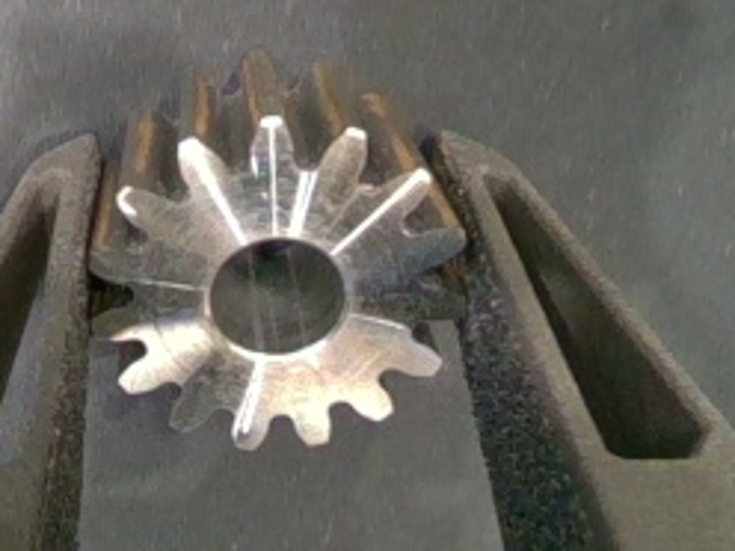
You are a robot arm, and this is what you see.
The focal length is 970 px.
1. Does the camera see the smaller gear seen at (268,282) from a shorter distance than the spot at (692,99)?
yes
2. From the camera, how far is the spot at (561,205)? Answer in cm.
approx. 14 cm
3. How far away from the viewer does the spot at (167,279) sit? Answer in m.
approx. 0.10 m
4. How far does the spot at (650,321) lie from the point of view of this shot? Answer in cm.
approx. 15 cm
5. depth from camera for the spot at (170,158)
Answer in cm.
approx. 10 cm
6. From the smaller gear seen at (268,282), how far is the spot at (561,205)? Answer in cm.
approx. 5 cm
